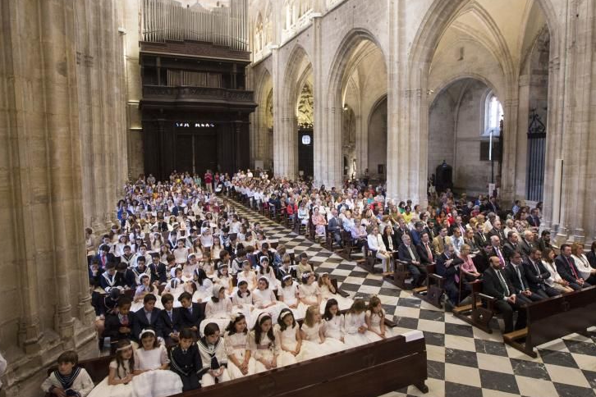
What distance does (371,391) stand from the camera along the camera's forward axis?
14.1ft

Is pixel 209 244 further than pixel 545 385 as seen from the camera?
Yes

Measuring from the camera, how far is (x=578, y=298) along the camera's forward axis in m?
5.51

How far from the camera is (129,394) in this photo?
149 inches

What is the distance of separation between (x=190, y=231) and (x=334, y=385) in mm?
6361

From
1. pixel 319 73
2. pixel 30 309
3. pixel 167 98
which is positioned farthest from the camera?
pixel 167 98

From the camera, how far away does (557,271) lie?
21.9 ft

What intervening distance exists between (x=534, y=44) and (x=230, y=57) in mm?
16936

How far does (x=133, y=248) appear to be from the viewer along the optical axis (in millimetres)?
7907

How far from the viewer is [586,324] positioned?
568 centimetres

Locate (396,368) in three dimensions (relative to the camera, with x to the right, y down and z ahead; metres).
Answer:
(1.09, 1.86, 4.37)

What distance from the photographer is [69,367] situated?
363cm

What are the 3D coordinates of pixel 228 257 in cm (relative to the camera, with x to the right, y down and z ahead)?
(-129, 109, 740)

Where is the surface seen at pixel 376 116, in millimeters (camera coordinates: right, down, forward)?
(5234, -5523, 25524)

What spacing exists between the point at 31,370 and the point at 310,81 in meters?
25.9

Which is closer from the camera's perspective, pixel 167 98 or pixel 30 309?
pixel 30 309

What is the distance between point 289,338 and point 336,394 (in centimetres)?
82

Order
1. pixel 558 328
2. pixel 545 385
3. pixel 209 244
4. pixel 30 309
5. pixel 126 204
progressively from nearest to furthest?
1. pixel 30 309
2. pixel 545 385
3. pixel 558 328
4. pixel 209 244
5. pixel 126 204

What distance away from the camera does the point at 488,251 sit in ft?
23.2

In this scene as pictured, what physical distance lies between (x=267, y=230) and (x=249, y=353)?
8.57 metres

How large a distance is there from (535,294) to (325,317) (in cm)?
358

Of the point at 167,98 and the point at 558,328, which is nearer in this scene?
the point at 558,328

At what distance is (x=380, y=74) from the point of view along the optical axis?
22548 mm
